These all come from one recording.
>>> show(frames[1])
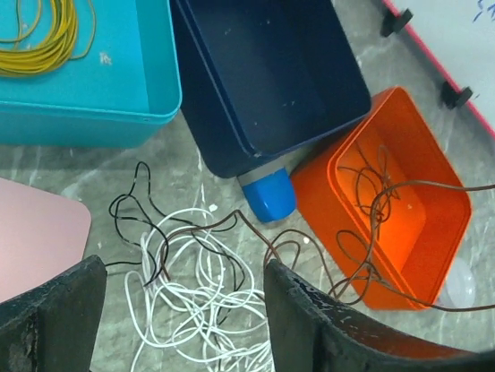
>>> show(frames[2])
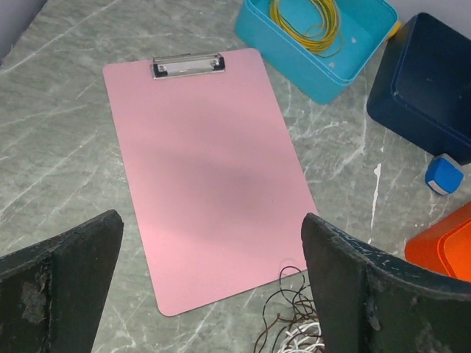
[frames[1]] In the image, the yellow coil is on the left.
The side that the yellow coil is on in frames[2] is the right.
